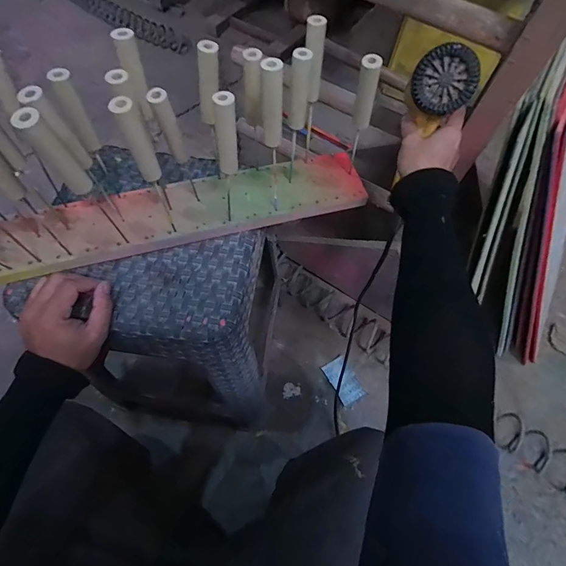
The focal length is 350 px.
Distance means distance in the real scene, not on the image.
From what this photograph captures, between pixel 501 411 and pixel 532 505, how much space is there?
19.0 cm

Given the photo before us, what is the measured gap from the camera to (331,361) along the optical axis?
34.66 inches

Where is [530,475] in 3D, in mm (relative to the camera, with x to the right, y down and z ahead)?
(540, 419, 774)

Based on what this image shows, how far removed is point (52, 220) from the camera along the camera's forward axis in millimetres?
444

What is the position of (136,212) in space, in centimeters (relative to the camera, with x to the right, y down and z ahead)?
(-19.0, -9.2, 45.8)

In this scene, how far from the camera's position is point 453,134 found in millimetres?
415

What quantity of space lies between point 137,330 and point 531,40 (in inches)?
20.13

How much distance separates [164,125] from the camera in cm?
33.7

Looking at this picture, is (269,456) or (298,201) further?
(269,456)

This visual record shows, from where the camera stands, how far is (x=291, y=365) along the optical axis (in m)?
0.886

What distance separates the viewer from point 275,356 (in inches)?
35.25

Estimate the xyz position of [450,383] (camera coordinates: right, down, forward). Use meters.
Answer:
(0.145, 0.087, 0.309)

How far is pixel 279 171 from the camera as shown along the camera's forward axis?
0.496m

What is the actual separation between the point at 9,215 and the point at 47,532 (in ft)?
1.278

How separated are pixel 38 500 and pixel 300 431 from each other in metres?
0.513

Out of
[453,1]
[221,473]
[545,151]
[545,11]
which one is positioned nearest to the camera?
[545,11]

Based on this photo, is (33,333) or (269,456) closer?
(33,333)

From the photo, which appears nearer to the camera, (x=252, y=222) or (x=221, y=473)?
(x=252, y=222)

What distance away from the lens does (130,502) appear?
1.644 feet

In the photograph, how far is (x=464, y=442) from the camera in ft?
0.863

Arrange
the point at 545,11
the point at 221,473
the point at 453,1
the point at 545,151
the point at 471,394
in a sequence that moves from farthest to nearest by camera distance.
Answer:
the point at 221,473
the point at 545,151
the point at 453,1
the point at 545,11
the point at 471,394

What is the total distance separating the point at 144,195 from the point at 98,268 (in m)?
0.111

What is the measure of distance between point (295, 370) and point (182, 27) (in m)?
1.559
